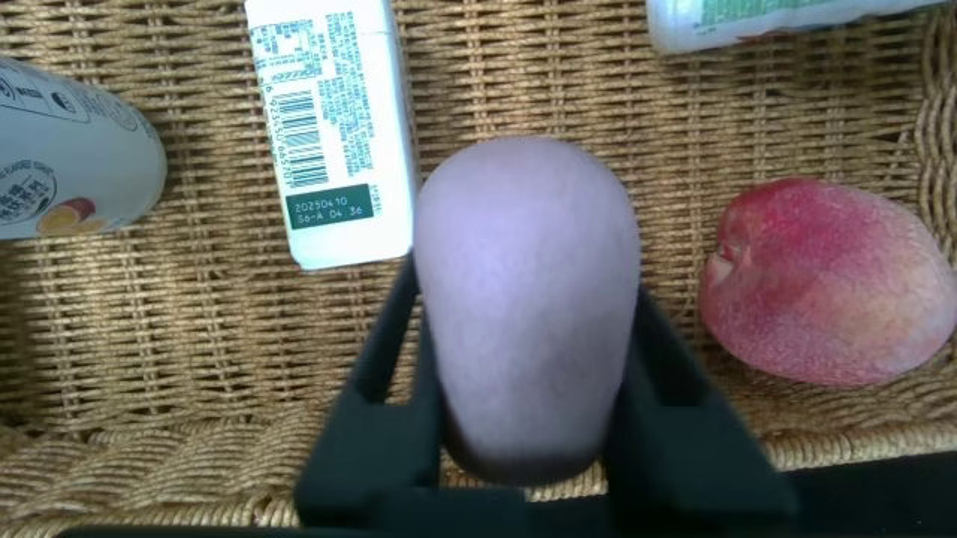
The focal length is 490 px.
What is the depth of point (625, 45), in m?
0.187
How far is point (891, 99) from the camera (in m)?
0.197
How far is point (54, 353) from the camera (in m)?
0.190
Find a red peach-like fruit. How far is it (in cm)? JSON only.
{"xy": [826, 284], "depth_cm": 14.0}
